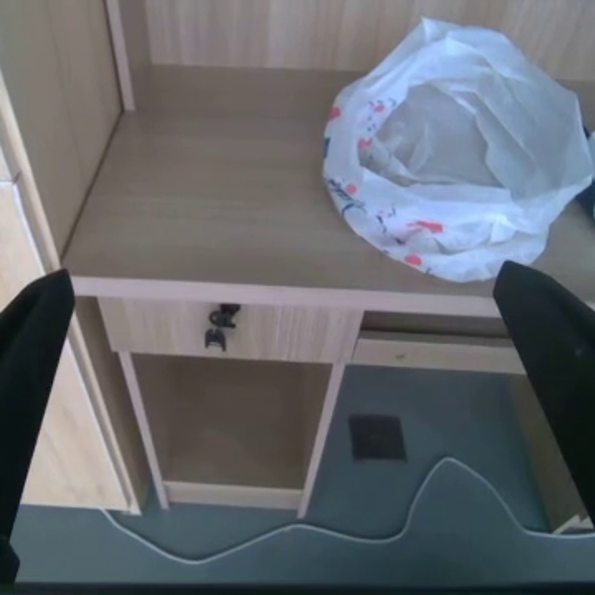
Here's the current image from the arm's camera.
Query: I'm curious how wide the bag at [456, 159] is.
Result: I'd put it at 265 millimeters.
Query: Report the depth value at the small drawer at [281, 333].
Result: 615 millimeters.
